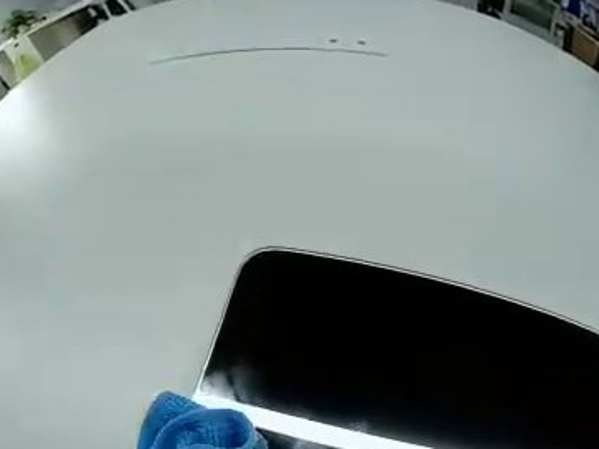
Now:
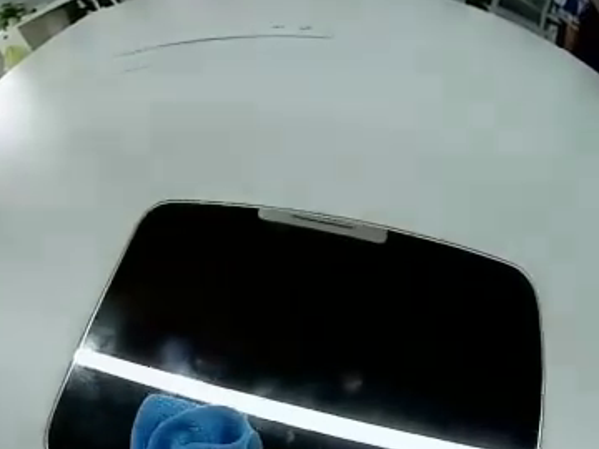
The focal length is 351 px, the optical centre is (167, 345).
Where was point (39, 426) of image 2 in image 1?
out of view
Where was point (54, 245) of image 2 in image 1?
[111, 287]
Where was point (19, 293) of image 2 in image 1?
[70, 346]
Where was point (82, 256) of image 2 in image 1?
[151, 306]
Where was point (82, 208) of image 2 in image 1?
[142, 243]
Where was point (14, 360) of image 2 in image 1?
[72, 432]
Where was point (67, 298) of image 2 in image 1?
[138, 360]
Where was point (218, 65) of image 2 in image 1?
[273, 79]
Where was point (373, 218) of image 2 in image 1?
[473, 278]
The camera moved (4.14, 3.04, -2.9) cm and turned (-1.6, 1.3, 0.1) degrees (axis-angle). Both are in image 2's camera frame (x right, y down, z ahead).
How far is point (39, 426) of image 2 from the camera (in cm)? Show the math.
Match in image 1: out of view, so can't triangulate
Estimated depth ≈ 17.5 cm
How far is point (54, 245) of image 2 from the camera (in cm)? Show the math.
Match in image 1: (111, 287)
Lens distortion: too large to triangulate
Estimated depth ≈ 22.8 cm
